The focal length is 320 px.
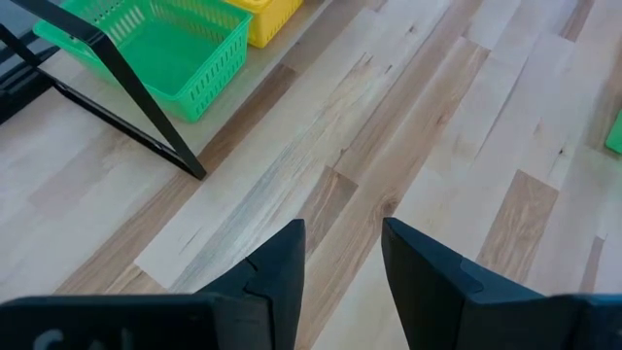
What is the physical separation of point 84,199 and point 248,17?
24.0 cm

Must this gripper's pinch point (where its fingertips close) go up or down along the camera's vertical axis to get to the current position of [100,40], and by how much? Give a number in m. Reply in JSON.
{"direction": "up", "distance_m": 0.090}

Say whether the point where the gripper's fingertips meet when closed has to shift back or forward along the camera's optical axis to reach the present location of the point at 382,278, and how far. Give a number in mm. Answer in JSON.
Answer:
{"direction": "forward", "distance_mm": 179}

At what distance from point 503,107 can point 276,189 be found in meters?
0.285

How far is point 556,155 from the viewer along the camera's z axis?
0.346 meters

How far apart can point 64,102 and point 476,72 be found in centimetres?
49.3

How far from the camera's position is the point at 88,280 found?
0.922 feet

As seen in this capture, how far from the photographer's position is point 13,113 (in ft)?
1.134

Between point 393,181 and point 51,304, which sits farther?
point 393,181

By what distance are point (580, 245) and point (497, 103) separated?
0.175m

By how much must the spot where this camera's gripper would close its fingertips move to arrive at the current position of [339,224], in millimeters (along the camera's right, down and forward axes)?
(15, 26, 199)

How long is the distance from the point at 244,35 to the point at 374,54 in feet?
0.588

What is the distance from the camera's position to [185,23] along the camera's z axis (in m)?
0.353

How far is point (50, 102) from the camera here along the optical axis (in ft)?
1.166

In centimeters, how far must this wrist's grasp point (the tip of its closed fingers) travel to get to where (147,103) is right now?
17.5

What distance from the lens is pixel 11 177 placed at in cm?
31.8

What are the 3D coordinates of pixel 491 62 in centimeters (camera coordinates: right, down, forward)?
(22.7, -14.8, 39.9)

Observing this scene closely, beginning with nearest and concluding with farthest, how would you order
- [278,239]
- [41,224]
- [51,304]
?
1. [51,304]
2. [278,239]
3. [41,224]

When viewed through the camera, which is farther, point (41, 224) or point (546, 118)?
point (546, 118)

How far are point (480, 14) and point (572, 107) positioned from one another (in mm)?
175

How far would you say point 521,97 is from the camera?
377mm

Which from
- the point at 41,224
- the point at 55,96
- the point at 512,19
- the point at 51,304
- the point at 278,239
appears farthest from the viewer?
the point at 512,19

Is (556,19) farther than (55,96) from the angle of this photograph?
Yes

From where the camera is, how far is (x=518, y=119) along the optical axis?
14.35 inches

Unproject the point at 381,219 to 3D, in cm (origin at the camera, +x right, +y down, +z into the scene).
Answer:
(6.7, 4.1, 31.2)

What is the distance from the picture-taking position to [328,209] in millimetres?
315

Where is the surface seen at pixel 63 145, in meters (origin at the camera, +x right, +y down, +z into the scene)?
(-0.269, -0.035, 0.334)
